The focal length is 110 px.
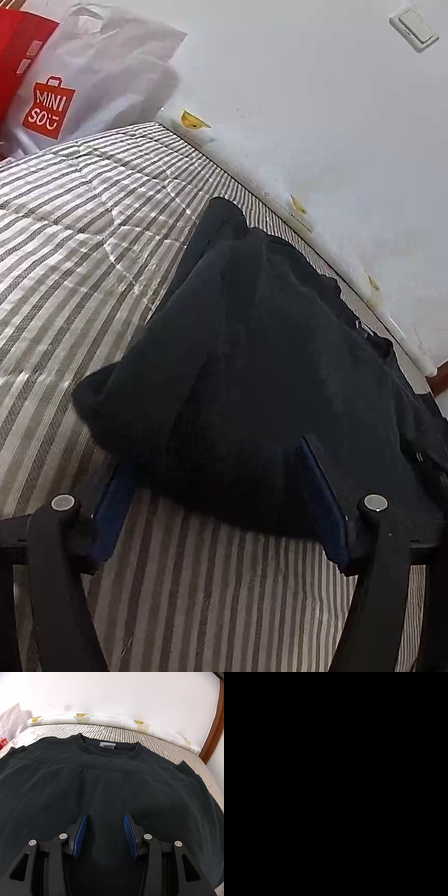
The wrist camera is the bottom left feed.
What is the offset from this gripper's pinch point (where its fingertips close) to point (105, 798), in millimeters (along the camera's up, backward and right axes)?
(26, -6, -2)

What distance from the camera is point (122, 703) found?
336mm

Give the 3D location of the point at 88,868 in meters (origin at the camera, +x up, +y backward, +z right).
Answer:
(-0.079, -0.075, -0.022)

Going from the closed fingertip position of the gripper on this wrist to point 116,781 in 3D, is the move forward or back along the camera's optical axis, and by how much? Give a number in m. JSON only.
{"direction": "forward", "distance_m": 0.029}

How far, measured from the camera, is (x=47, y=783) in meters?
0.135

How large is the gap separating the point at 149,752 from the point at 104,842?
9.09 inches

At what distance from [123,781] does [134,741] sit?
223 mm

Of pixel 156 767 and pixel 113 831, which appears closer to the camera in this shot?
pixel 113 831

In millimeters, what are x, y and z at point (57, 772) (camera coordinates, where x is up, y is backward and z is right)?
(20, -151, -86)

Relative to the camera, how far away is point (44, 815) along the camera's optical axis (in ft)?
0.343

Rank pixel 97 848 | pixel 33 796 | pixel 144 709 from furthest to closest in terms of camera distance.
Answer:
pixel 144 709, pixel 33 796, pixel 97 848

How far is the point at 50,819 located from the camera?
0.338 ft

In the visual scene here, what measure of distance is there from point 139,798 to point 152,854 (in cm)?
8.7

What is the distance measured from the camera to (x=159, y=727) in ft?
1.322

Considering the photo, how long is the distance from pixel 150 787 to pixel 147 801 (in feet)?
0.090

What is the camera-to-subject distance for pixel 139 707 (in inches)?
13.61

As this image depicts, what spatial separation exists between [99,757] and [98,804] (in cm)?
10.2

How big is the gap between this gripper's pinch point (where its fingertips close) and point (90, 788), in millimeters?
47

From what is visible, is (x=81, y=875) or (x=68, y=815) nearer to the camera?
(x=81, y=875)

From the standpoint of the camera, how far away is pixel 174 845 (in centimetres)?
6.0

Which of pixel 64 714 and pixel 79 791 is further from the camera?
pixel 64 714

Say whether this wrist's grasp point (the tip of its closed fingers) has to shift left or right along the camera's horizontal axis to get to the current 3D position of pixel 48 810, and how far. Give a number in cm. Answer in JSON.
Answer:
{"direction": "left", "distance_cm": 6.9}

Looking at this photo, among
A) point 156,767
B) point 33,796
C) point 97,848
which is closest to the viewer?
point 97,848

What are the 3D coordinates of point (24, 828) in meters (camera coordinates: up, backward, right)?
(-0.053, -0.088, -0.106)

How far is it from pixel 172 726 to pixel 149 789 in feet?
1.441

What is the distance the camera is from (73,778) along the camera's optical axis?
0.146 metres

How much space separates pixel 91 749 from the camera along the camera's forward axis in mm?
214
